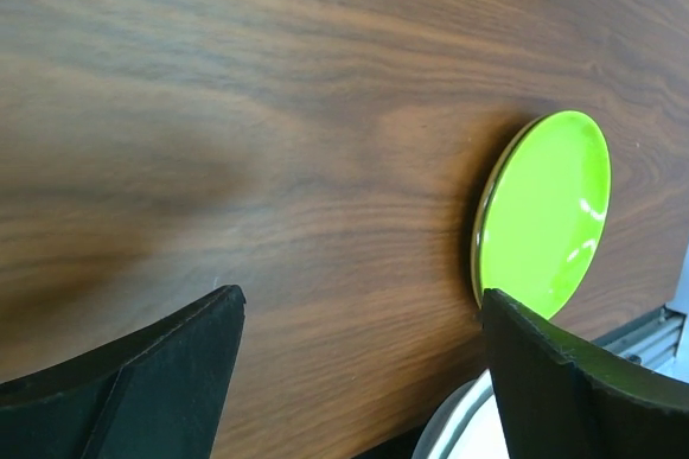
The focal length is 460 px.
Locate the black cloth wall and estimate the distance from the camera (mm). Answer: No black cloth wall in this image
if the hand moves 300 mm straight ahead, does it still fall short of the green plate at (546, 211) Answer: No
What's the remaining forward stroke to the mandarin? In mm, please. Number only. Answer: Not in this picture
